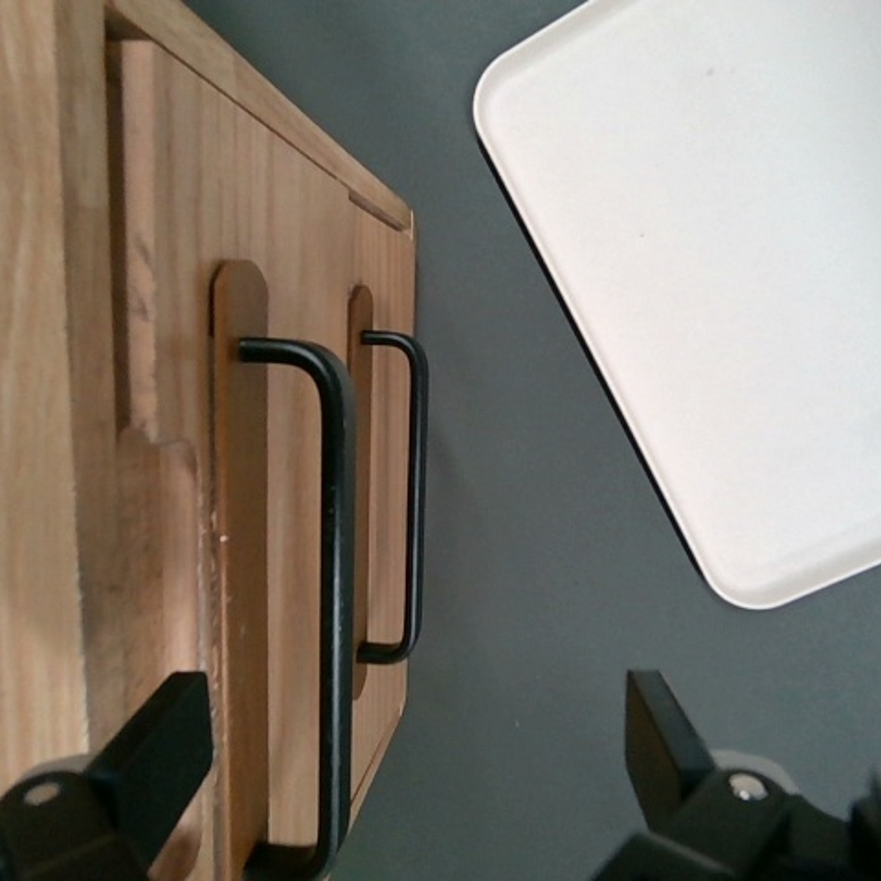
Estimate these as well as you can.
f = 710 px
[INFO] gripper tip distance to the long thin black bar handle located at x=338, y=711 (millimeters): 61
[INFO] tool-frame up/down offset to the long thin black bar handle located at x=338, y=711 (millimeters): 31 down
